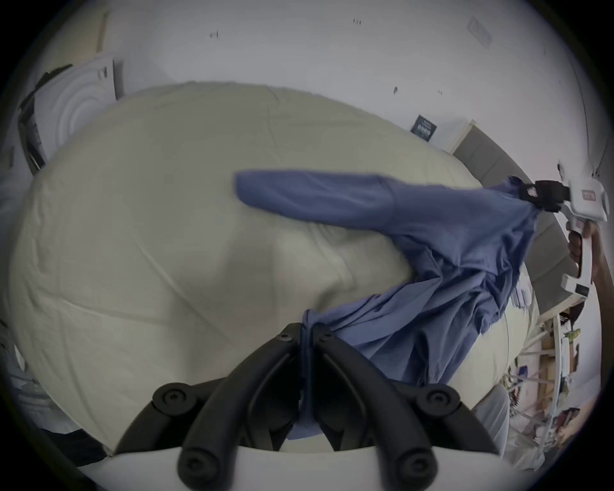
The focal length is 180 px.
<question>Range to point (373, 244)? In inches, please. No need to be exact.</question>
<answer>9 inches</answer>
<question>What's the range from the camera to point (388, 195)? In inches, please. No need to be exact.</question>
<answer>7 inches</answer>
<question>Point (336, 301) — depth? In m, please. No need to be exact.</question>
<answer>0.17 meters</answer>
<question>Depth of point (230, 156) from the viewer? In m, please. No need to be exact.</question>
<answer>0.24 meters</answer>
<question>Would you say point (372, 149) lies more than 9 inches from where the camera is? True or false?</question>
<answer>true</answer>
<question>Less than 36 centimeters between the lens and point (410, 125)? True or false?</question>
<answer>false</answer>
